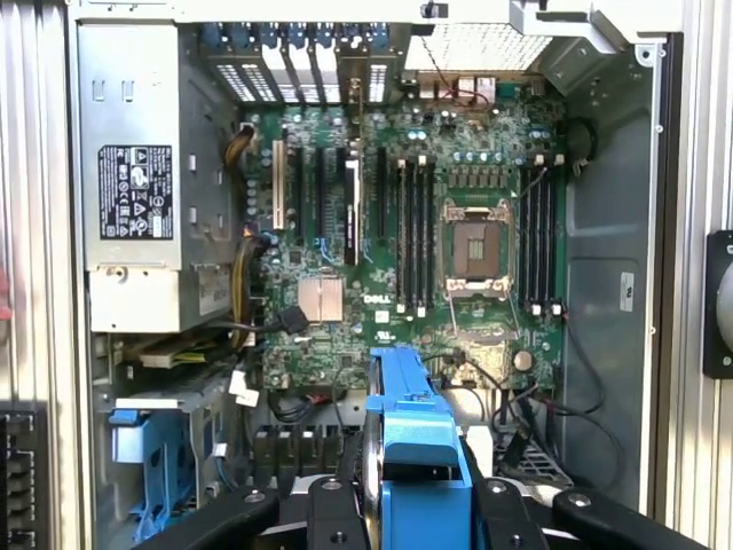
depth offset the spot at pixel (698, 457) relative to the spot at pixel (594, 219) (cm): 9.2
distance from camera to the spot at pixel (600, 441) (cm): 38.5
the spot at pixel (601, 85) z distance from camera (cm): 36.7
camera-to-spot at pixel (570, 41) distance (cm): 33.7
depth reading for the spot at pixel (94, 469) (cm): 32.3
